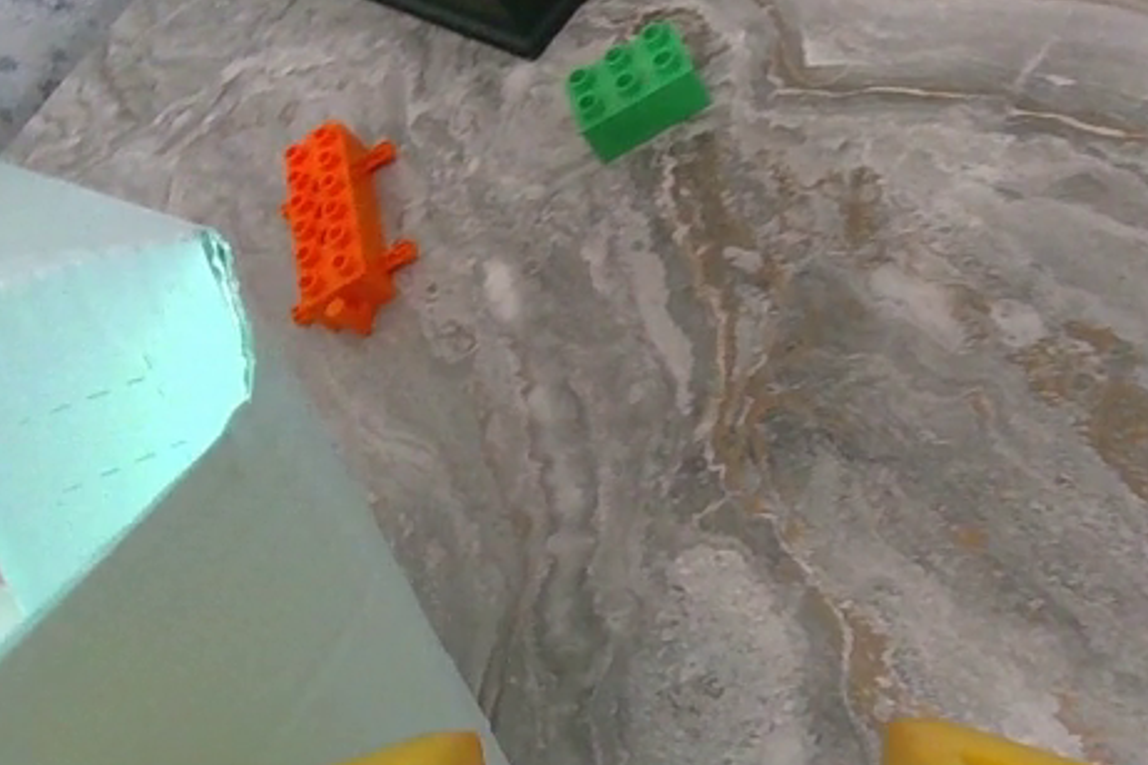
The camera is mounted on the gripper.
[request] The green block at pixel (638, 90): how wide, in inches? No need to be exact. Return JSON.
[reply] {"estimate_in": 2}
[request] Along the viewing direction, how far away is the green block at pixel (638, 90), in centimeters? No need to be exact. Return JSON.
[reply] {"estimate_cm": 36}
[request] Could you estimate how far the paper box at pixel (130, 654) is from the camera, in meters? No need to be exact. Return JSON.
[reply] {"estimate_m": 0.09}
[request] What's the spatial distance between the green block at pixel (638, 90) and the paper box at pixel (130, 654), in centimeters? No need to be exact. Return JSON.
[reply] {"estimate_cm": 30}
